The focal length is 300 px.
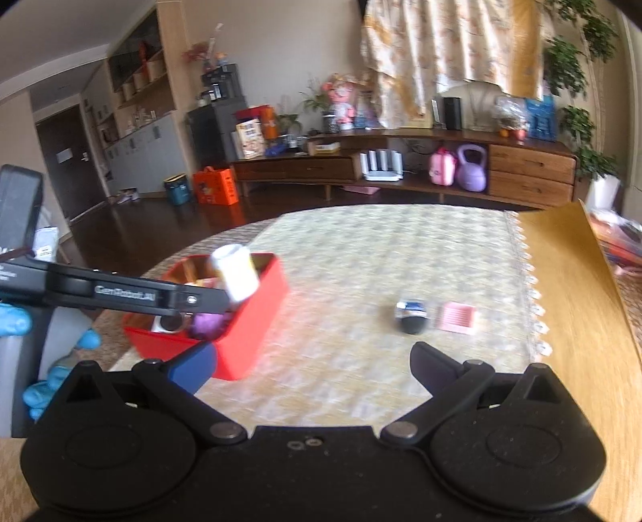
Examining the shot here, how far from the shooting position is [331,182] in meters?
1.95

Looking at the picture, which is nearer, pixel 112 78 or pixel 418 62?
pixel 418 62

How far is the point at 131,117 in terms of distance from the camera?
3195mm

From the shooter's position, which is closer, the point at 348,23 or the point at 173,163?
the point at 348,23

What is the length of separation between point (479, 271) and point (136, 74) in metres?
3.90

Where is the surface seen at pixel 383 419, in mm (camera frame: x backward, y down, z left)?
(-247, 134, -63)

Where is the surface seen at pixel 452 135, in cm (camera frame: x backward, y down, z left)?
(-140.1, -76.8, -76.0)

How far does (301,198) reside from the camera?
7.147 feet

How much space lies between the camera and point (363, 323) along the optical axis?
1.187ft

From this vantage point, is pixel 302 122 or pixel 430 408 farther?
pixel 302 122

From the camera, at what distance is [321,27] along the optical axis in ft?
5.18

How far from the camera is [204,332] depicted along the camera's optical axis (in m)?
0.33

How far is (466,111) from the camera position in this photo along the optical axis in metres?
1.47

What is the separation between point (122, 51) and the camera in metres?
2.43

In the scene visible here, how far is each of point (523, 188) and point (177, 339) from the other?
1647 millimetres

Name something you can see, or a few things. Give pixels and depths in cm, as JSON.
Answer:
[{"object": "ball", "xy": [206, 323], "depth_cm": 33.4}]

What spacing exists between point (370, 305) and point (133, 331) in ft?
1.01

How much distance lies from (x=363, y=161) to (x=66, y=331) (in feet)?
6.24
